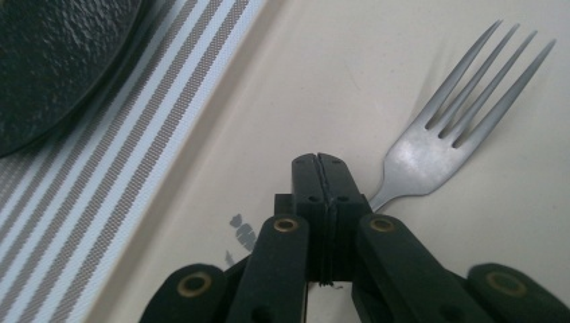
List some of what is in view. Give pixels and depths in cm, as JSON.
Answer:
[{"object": "steel fork", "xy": [432, 150], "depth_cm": 11.1}]

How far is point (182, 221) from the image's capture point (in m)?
0.142

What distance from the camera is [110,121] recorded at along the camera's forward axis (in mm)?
191

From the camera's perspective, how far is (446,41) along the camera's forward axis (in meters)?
0.124

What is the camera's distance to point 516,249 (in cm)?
9.2

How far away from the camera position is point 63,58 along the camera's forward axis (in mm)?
226

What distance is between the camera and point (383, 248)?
6.1 cm

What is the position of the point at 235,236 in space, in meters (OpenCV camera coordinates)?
(-0.022, 0.033, 0.129)

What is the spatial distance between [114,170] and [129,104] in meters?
0.046

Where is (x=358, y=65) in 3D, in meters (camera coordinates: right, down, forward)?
(0.034, -0.044, 0.135)

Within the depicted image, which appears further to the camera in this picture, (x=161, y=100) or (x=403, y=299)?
(x=161, y=100)

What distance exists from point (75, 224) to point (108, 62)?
100mm

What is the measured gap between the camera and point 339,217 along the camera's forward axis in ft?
0.244

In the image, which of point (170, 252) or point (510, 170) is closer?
point (510, 170)

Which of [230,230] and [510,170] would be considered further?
[230,230]

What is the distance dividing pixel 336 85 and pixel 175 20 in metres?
0.137

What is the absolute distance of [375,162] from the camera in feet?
0.385

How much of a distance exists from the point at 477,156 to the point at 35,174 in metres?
0.265
